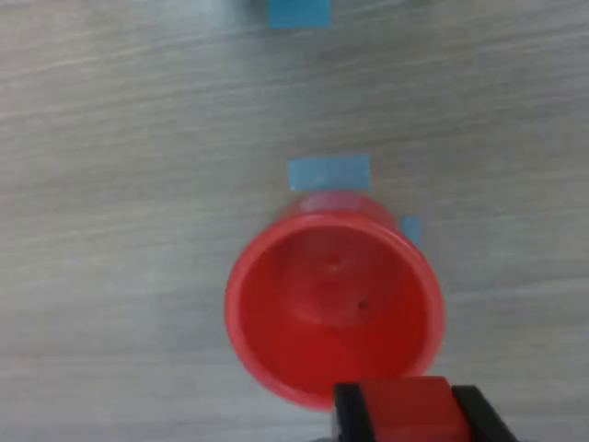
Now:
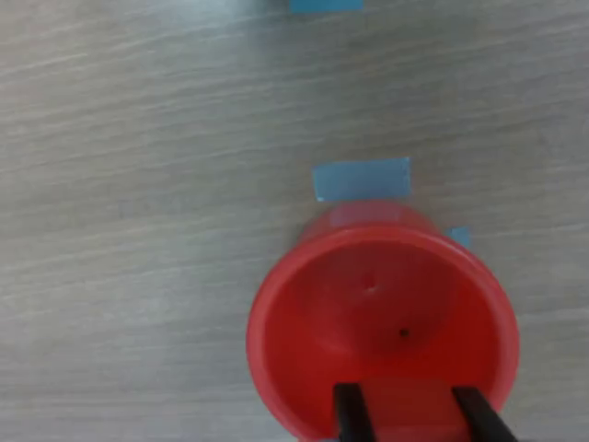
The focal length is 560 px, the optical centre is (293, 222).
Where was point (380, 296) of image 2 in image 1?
[343, 273]
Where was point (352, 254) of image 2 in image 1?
[319, 236]
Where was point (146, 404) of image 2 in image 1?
[139, 364]
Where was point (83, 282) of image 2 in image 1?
[87, 255]
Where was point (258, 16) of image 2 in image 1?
[242, 30]
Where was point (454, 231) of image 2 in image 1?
[406, 219]
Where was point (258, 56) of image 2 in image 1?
[241, 64]
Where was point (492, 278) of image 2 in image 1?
[422, 254]
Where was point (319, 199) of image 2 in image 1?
[292, 188]
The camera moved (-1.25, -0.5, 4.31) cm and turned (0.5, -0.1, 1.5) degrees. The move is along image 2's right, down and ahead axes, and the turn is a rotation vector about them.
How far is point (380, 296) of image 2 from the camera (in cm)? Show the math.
In image 1: (343, 273)
Lens distortion: small
Corrected for the turn = (343, 273) rotated by (-0.5, 0.1, -1.5) degrees = (345, 277)
Disparity in x = 345 - 380 = -35 px
Pixels from centre = 345 - 293 = 52 px
Depth = (focal length × move right - pixels from centre × move ahead) / disparity = (560 × (-1.25) - 52 × 4.31) / (-35) = (-700 - 224.12) / (-35) = -924.12 / (-35) = 26.4 cm
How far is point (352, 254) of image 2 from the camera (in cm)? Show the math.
In image 1: (319, 236)
Lens distortion: small
Corrected for the turn = (319, 236) rotated by (-0.5, 0.1, -1.5) degrees = (320, 240)
Disparity in x = 320 - 352 = -32 px
Pixels from centre = 320 - 293 = 27 px
Depth = (focal length × move right - pixels from centre × move ahead) / disparity = (560 × (-1.25) - 27 × 4.31) / (-32) = (-700 - 116.37) / (-32) = -816.37 / (-32) = 25.5 cm
